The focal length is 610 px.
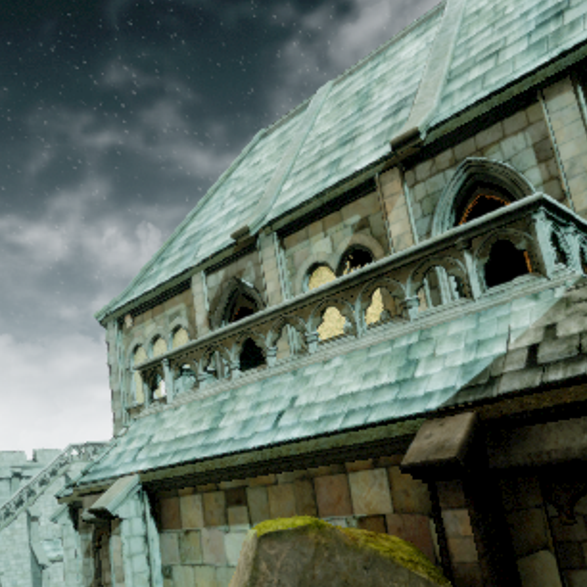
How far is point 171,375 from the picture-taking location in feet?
43.4

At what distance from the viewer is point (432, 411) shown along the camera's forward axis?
26.2 ft

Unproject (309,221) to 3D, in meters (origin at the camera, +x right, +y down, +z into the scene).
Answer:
(0.27, -1.55, 14.40)

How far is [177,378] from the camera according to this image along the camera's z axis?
43.3 ft

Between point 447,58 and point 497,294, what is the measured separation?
7520 mm

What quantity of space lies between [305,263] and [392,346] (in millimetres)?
5234

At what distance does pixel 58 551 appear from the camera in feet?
127

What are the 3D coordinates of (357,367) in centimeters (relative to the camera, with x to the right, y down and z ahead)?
(93, 118, 960)

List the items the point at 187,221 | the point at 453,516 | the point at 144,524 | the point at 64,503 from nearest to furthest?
the point at 453,516, the point at 144,524, the point at 64,503, the point at 187,221

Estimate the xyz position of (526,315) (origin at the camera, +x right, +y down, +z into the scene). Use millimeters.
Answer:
(2817, 336, 8153)

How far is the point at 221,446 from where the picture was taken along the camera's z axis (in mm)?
10230

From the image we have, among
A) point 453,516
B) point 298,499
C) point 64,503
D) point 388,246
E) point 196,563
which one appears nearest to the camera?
point 453,516

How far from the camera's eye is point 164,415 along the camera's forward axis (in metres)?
12.7

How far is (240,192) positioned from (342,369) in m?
10.5

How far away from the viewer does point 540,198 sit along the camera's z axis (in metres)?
8.62

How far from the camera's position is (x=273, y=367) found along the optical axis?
11291 mm

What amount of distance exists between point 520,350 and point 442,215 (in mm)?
4939

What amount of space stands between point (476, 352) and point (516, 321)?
60 cm

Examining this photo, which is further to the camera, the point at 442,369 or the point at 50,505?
the point at 50,505

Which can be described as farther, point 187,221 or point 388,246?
point 187,221

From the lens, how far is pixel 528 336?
7.84 m

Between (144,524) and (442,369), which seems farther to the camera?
(144,524)

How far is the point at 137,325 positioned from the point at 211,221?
3.93 meters
